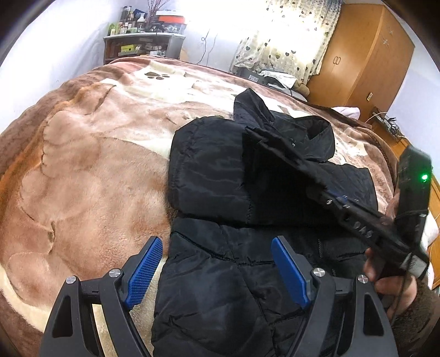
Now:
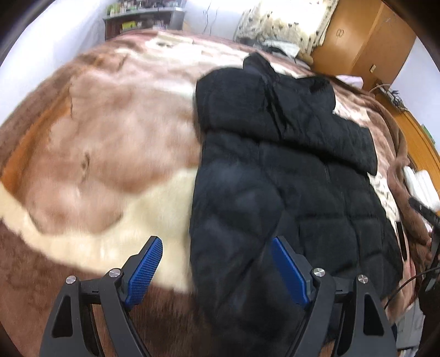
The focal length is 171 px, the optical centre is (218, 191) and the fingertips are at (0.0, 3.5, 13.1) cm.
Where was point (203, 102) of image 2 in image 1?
[176, 168]
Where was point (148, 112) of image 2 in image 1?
[114, 175]
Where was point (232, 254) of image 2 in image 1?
out of view
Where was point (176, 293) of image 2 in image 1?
out of view
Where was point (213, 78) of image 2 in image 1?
[192, 134]
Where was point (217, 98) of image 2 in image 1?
[193, 164]
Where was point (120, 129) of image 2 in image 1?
[84, 198]
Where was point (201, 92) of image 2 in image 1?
[176, 152]
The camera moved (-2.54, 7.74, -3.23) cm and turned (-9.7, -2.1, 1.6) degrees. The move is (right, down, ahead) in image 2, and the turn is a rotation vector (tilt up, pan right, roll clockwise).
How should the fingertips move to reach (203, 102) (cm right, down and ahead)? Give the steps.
Match in image 1: (176, 168)
Lens distortion: too large to triangulate
Depth ≈ 23.8 cm
Right of the camera ≈ -2.3 cm
Down from the camera ≈ -13.9 cm
Offset = (right, down, depth) - fingertips = (-2.3, -13.9, 23.8) - (0.0, 3.5, 13.1) = (-2.3, -17.4, 10.7) cm
Between the fingers? no
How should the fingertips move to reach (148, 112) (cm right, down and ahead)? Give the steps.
Match in image 1: (114, 175)
Lens distortion: too large to triangulate
Depth ≈ 24.1 cm
Right of the camera ≈ -11.6 cm
Down from the camera ≈ -13.1 cm
Offset = (right, down, depth) - fingertips = (-11.6, -13.1, 24.1) - (0.0, 3.5, 13.1) = (-11.6, -16.6, 11.0) cm
Between the fingers? no
